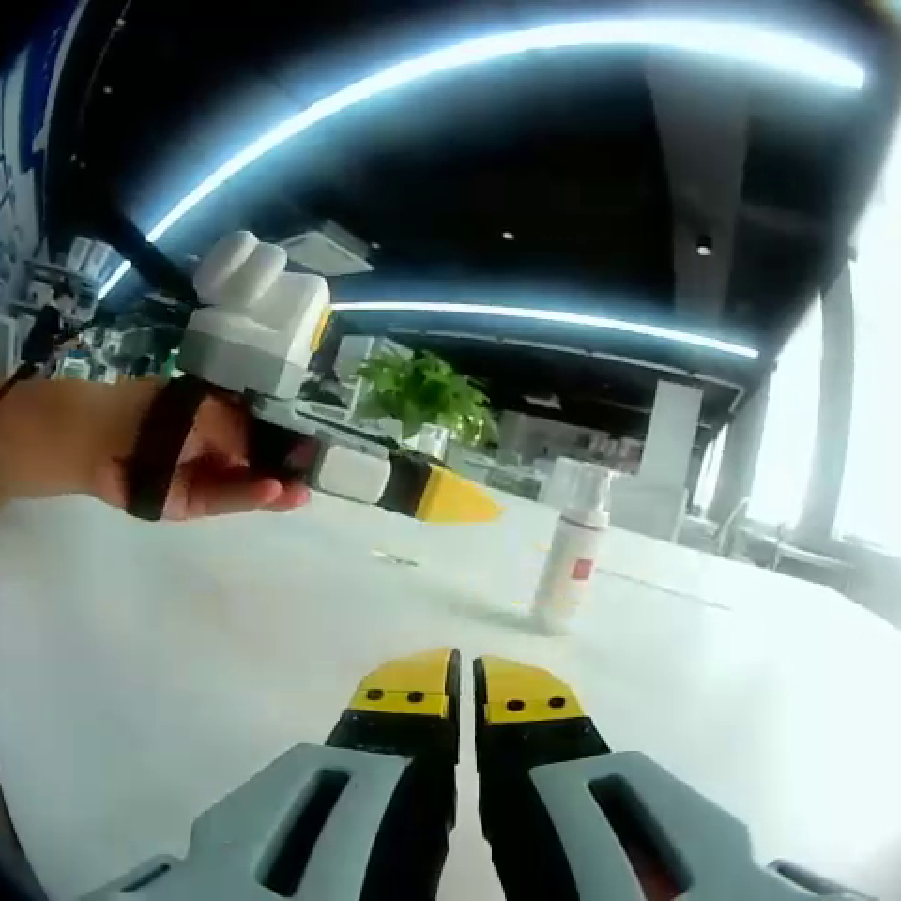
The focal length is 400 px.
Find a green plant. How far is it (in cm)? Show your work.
Position in the image: (415, 389)
Endpoints: (370, 390), (486, 400)
Apparent size = √((486 − 370)² + (400 − 390)²) = 116 px
True size ≈ 28.8 cm
Depth = focal length × true size / apparent size = 400 × 28.8 / 116 = 99.3 cm
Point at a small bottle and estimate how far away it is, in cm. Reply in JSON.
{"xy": [582, 524], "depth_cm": 26.1}
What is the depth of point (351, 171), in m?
2.34
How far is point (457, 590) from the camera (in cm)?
30.6
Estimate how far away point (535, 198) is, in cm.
236.0
